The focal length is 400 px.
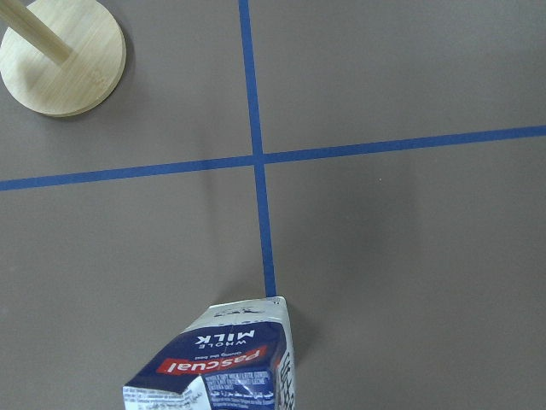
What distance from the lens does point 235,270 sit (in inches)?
15.15

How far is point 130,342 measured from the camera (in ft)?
1.26

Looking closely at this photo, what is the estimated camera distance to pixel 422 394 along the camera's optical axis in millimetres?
371

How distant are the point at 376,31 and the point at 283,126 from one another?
135 millimetres

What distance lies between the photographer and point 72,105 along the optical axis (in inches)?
15.37

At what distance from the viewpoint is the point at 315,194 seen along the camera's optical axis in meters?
0.39

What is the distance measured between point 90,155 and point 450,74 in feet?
1.21

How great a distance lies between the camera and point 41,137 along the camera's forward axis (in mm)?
400

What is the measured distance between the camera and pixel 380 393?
37.3 centimetres

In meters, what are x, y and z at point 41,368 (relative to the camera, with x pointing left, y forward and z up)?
(0.225, 0.383, -0.156)

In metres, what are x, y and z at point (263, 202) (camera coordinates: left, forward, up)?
(0.010, 0.389, 0.005)

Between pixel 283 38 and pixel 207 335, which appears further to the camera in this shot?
pixel 283 38

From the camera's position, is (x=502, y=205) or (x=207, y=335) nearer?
(x=207, y=335)

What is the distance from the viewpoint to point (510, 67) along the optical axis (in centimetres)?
39.1

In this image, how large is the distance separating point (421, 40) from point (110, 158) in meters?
0.33

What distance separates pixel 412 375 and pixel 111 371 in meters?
0.29

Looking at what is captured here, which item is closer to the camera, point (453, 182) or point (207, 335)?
point (207, 335)

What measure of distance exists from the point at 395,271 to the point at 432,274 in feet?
0.11

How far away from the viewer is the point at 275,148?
1.288ft

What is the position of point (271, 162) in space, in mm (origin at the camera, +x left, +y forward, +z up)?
(2, 392, 44)

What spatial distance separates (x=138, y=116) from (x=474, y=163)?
1.099 feet
